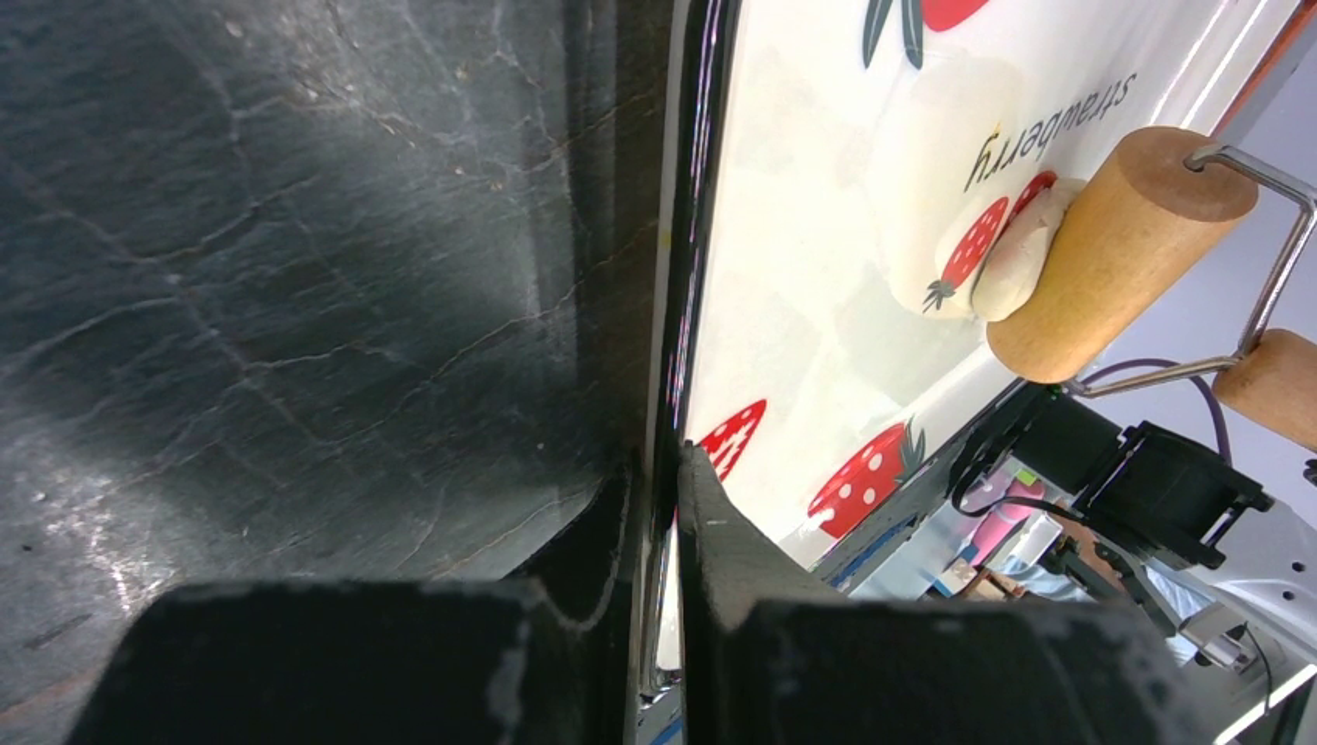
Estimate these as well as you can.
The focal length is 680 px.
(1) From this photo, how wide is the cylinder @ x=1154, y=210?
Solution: 39 mm
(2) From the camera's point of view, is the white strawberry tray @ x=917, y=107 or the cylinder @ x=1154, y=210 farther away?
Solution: the cylinder
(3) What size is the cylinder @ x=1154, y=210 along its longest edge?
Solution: 88 mm
